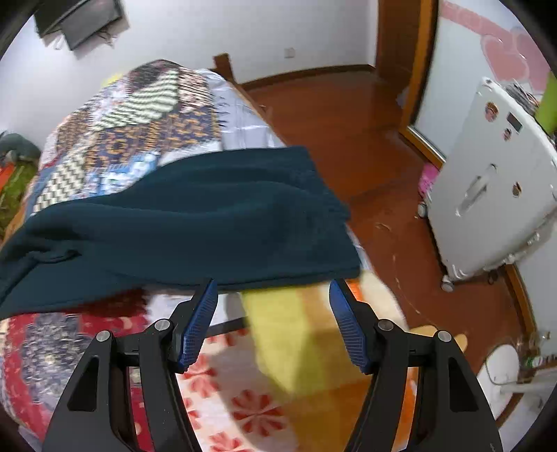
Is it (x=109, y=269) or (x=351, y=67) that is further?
(x=351, y=67)

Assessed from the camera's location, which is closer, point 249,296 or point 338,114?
point 249,296

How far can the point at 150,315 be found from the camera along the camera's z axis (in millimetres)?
175

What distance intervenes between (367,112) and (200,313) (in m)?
1.477

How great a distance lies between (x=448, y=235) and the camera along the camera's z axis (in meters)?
0.544

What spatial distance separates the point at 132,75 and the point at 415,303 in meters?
1.247

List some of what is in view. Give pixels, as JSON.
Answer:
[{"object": "white suitcase", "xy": [494, 195]}]

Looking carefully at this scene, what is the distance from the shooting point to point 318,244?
187 millimetres

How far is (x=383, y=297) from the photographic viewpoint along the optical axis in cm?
17.3

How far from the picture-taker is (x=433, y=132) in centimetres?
76.9

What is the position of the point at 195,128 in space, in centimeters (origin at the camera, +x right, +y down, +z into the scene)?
(-14.4, -19.2, 35.4)

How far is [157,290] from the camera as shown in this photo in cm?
18.4

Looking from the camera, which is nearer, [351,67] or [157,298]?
[157,298]

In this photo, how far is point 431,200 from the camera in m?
0.633

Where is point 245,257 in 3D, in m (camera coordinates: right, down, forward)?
(-0.022, 0.023, 0.180)

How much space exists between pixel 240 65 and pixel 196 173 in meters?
1.542

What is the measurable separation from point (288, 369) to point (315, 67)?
79.75 inches

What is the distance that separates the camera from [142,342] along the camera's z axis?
0.059 metres
